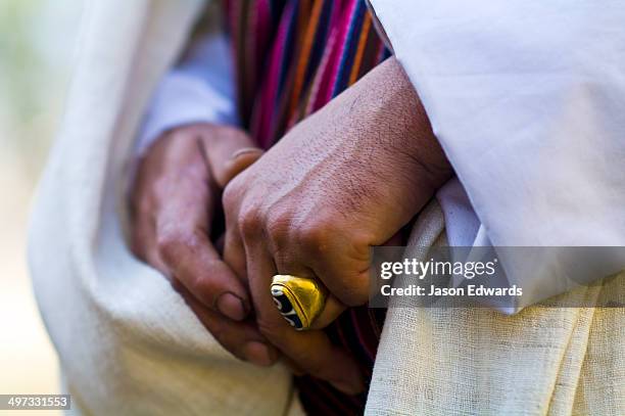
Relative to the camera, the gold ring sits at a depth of 59.6 cm.
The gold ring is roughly 2.5 cm across.
